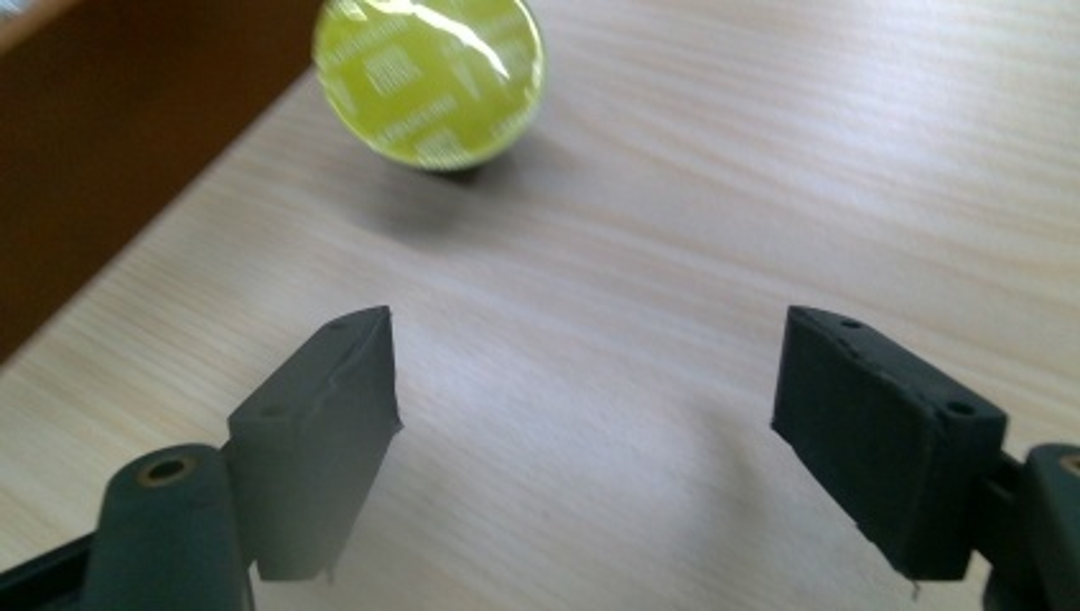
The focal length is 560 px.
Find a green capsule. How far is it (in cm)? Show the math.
Pixel: (429, 80)
Edges: (322, 87), (543, 87)
Size in the image = 543 - 322 = 221 px
Actual size ≈ 5.1 cm
Distance from the camera = focal length * actual size / size in the image = 560 * 5.1 / 221 = 12.9 cm
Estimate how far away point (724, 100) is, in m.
0.169
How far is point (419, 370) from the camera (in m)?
0.132
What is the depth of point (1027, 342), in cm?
13.0
